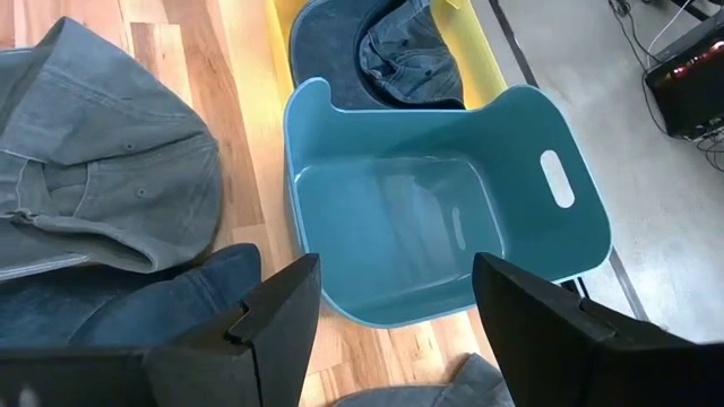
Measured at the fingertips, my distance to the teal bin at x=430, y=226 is 29 centimeters.
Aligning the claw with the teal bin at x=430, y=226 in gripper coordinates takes 6 centimeters to the right and 11 centimeters down.
